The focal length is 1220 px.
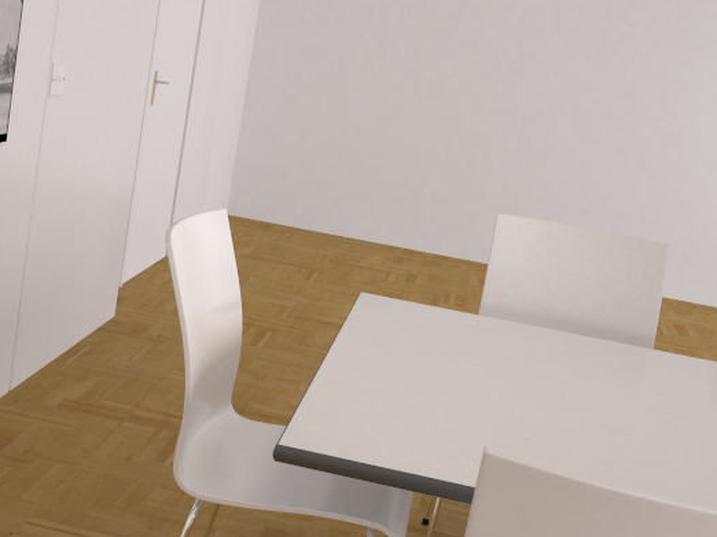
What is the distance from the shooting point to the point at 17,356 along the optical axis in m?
4.02

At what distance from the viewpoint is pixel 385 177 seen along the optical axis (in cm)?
787

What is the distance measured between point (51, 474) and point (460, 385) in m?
1.50

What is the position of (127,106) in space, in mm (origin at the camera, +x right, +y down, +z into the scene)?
(-911, -638, 4723)

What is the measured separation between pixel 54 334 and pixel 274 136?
3.74 m

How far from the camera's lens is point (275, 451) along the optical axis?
192 centimetres

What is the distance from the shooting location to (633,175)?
770 cm

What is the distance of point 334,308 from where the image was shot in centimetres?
598

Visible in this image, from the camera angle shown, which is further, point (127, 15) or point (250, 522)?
point (127, 15)

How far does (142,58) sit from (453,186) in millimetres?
3386

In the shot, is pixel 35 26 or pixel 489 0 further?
pixel 489 0

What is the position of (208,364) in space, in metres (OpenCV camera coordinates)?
(-0.32, 0.20, 2.55)

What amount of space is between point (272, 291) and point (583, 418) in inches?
151

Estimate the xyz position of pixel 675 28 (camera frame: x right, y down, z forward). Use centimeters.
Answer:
(191, -146, 751)

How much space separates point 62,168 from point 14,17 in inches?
32.0

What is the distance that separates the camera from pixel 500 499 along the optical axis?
1467 mm

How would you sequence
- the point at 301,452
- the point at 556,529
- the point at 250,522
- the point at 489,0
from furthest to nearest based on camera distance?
the point at 489,0
the point at 250,522
the point at 301,452
the point at 556,529

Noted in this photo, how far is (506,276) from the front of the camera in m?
3.42

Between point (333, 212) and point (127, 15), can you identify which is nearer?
point (127, 15)

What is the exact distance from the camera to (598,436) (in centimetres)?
227

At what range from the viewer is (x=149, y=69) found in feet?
16.2

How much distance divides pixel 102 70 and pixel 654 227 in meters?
4.41

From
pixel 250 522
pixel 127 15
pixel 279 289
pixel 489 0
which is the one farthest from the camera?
pixel 489 0
